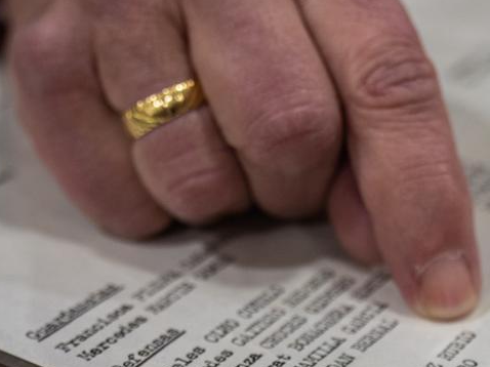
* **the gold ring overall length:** 0.8in
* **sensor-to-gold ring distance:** 15.4in
